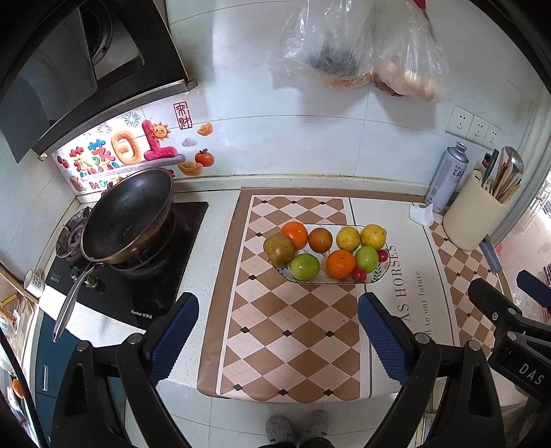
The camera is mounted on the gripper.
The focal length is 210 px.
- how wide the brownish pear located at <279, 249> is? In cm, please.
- About 5.5 centimeters, judging by the image.
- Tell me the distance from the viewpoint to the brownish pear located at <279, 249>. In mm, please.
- I'd say 402 millimeters.
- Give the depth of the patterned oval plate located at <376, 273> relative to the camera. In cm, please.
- 42.7 centimeters.
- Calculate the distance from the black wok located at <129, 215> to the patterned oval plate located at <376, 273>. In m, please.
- That's roughly 0.681 meters.
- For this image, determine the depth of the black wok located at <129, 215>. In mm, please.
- About 515 millimeters.
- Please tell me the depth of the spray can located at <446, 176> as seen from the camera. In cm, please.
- About 45.4 centimeters from the camera.
